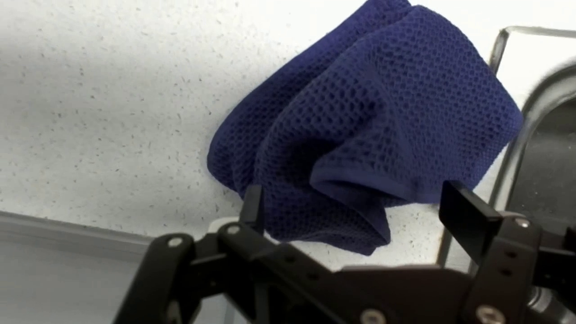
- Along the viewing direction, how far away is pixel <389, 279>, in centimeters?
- ~9.0 cm.
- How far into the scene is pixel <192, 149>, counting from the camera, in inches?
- ~10.1 in.
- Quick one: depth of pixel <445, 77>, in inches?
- ~8.1 in.
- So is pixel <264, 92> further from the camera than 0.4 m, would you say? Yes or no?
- No.
